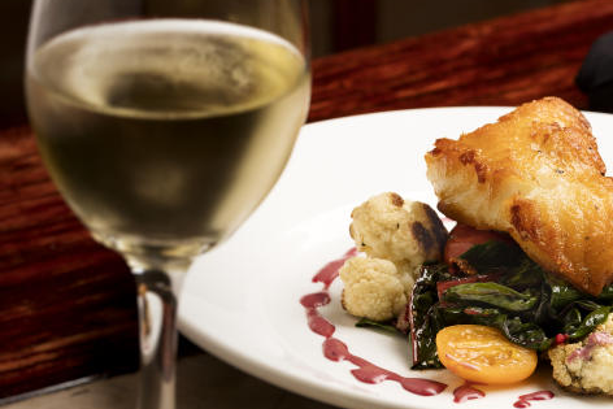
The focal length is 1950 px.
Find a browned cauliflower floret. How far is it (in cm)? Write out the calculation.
Location: (388, 253)
Endpoints: (360, 316), (412, 201)
Span in pixels = √((412 - 360)² + (316 - 201)²) = 126 px
True span ≈ 4.7 cm
Depth = focal length · true span / span in pixels = 1950 · 4.7 / 126 = 72.7 cm
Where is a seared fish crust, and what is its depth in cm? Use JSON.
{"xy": [548, 194], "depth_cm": 71.3}
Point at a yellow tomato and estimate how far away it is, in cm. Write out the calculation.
Location: (483, 355)
Endpoints: (435, 340), (534, 369)
Span in pixels = √((534 - 435)² + (369 - 340)²) = 103 px
True span ≈ 3.6 cm
Depth = focal length · true span / span in pixels = 1950 · 3.6 / 103 = 68.2 cm
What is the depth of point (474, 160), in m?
0.733
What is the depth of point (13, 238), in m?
0.797
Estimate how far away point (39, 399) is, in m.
0.675
